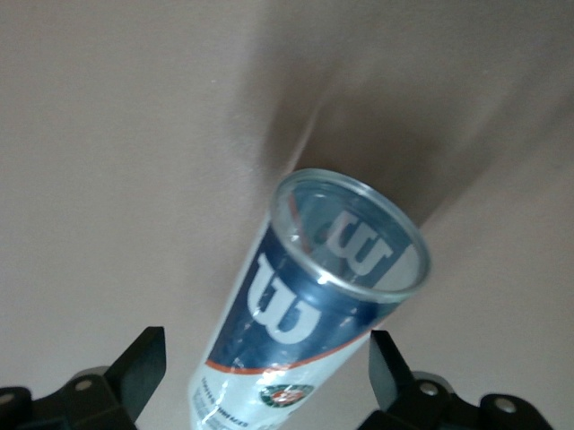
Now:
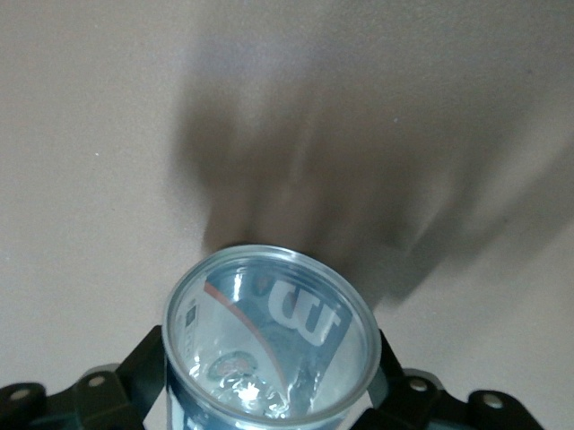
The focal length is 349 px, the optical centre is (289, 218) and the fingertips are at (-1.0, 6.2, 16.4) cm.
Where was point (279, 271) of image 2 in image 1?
[347, 202]
